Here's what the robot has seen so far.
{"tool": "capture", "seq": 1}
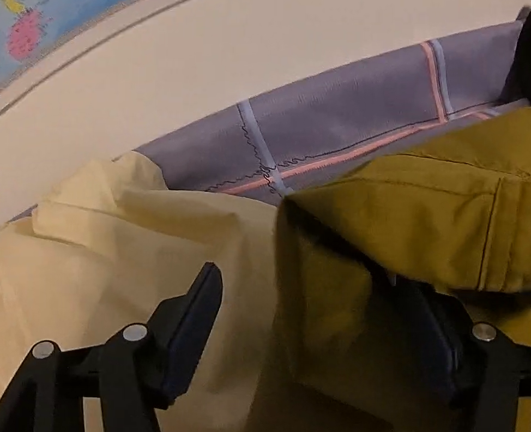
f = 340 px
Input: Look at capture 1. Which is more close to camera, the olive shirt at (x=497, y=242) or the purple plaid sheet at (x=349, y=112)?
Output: The olive shirt
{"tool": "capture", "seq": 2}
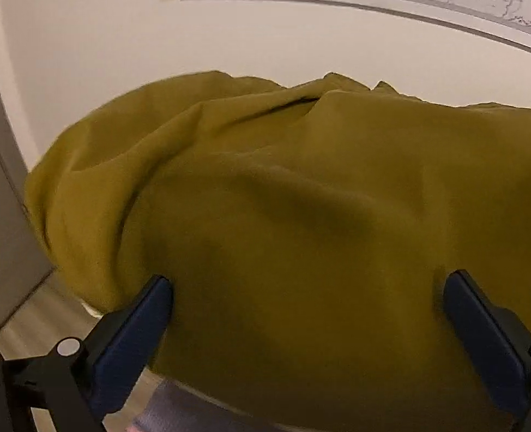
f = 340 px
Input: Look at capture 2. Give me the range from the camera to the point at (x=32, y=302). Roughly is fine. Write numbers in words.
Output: Ninety-three centimetres
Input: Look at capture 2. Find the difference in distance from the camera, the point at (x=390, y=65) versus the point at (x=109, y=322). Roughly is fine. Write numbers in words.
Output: Twenty centimetres
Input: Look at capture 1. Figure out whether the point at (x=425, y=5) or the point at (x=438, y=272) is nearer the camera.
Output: The point at (x=438, y=272)
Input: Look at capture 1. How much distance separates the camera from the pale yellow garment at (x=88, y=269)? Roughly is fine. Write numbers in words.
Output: Fifteen centimetres
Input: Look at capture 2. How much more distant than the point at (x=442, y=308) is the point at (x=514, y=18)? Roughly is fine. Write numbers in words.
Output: Ten centimetres
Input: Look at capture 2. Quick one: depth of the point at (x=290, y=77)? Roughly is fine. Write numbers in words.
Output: Thirty-five centimetres
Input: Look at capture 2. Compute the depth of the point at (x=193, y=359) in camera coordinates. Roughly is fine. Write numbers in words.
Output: Eleven centimetres
